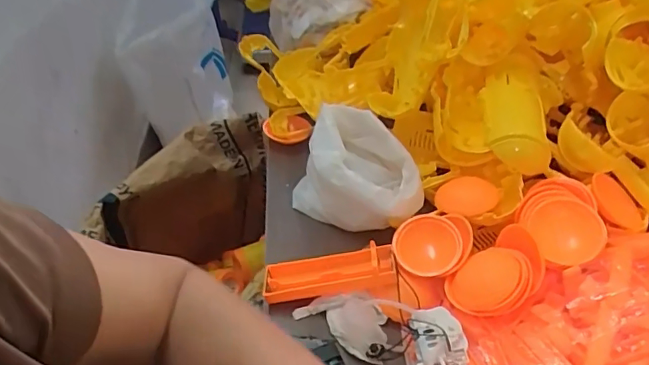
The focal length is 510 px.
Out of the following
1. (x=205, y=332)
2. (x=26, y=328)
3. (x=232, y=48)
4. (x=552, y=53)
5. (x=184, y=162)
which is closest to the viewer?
(x=26, y=328)

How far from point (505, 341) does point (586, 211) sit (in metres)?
0.118

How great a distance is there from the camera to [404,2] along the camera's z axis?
0.544m

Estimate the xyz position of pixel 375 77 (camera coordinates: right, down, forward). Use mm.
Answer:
(55, -113, 548)

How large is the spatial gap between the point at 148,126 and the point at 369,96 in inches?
48.56

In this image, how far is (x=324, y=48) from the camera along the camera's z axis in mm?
639

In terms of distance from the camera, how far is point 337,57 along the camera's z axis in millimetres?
631

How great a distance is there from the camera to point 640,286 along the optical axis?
1.228 feet

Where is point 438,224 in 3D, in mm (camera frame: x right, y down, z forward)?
(97, 36, 432)

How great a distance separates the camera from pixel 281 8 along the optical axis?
0.725 m

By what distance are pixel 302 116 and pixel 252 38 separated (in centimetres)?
16.7

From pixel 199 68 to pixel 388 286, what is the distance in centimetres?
129.5

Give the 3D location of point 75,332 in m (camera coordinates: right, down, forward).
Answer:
(-0.136, 0.082, 0.278)

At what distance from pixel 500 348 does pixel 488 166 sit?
0.543ft

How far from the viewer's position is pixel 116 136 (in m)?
1.554

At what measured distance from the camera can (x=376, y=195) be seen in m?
0.436

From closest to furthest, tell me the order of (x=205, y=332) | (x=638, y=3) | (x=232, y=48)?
(x=205, y=332), (x=638, y=3), (x=232, y=48)

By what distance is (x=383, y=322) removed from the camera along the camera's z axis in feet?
1.367

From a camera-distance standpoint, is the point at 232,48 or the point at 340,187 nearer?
the point at 340,187

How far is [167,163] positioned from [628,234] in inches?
23.55

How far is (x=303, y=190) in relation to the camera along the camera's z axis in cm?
51.9

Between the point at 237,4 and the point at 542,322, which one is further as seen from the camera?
the point at 237,4

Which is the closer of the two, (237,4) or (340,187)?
(340,187)
